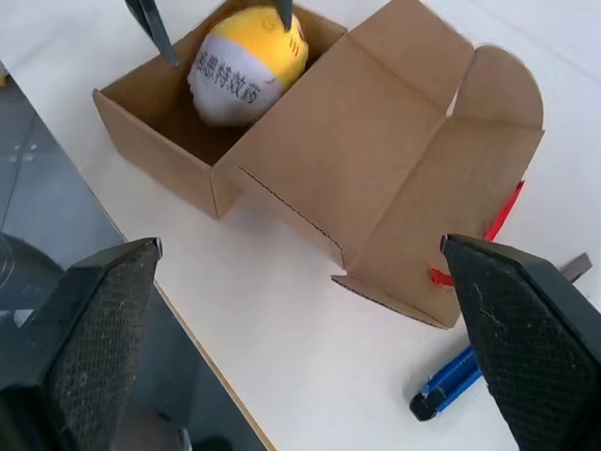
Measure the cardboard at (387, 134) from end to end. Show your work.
True span ≈ 14.3 cm
Endpoints: (313, 67), (488, 226)
Apparent span = sqrt((488 - 313)^2 + (226 - 67)^2) = 236 px
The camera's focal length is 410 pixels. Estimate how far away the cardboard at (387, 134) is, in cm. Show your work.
Distance = focal length * true span / apparent span = 410 * 14.3 / 236 = 24.8 cm
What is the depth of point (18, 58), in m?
0.353
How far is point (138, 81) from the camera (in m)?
0.254
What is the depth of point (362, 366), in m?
0.232
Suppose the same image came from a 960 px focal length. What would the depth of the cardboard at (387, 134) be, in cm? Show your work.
Distance = focal length * true span / apparent span = 960 * 14.3 / 236 = 58.2 cm
